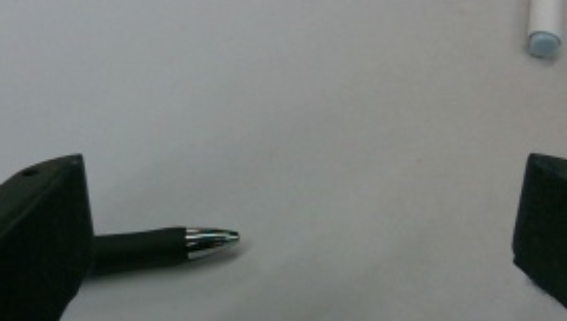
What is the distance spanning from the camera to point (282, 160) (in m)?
0.17

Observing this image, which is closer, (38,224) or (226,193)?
(38,224)

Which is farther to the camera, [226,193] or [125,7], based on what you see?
[125,7]

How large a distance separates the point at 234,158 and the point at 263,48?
2.47 inches

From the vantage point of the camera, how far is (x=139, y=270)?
0.15 m

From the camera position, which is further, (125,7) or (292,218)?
(125,7)

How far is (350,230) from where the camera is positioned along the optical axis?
15.3 centimetres

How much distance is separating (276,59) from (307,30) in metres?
0.03

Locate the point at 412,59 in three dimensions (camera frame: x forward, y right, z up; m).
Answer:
(0.199, 0.057, 0.045)

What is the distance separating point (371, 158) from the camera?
0.17m

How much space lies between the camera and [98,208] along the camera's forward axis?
0.16m

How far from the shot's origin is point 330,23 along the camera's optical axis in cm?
21.5

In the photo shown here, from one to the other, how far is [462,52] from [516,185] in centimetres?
6.9

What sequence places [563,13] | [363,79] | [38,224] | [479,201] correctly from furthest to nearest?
[563,13]
[363,79]
[479,201]
[38,224]

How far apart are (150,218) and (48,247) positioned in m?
0.08

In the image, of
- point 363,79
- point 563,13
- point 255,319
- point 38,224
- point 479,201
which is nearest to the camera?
point 38,224

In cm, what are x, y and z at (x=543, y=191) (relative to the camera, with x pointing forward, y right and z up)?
(8.6, 4.9, -0.6)

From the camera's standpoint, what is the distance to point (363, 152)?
0.17 meters

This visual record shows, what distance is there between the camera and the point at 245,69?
7.81 inches

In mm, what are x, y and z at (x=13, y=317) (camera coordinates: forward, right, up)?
(68, -41, -24)

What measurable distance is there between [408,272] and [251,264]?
0.163ft

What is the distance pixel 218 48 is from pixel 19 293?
15.6cm

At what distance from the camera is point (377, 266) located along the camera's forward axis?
14.6cm
